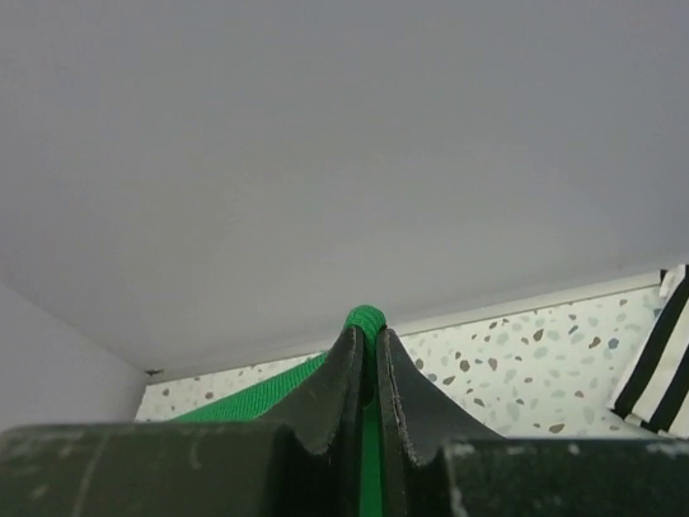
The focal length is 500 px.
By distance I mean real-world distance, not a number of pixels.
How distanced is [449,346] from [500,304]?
3.91 inches

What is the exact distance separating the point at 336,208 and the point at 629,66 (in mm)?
357

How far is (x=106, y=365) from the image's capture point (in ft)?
3.24

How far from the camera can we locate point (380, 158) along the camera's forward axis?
1.900 feet

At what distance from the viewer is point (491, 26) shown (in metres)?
0.45

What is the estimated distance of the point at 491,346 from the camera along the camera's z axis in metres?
0.70

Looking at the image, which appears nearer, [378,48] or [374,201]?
[378,48]

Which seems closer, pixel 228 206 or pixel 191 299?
pixel 228 206

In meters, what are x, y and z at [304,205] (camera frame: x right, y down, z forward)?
(-0.050, -0.068, 0.647)

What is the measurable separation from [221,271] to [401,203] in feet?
1.00

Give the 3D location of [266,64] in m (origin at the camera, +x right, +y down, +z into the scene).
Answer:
(-0.077, -0.193, 0.508)

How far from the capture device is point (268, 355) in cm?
90.3

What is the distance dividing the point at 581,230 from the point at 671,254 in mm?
139

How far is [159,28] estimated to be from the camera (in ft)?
1.62

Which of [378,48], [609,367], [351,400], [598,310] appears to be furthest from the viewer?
[598,310]

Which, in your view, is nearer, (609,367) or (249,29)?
(249,29)

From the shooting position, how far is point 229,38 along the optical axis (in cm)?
49.2

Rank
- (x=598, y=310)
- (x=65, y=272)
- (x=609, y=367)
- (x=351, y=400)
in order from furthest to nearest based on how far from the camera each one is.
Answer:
(x=65, y=272) > (x=598, y=310) > (x=609, y=367) > (x=351, y=400)

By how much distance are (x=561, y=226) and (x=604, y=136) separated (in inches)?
5.40

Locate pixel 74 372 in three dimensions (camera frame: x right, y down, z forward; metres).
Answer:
(-0.490, 0.209, 0.925)

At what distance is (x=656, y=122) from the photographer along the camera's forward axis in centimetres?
50.5

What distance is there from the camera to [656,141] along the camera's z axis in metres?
0.52

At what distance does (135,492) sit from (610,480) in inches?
1.18
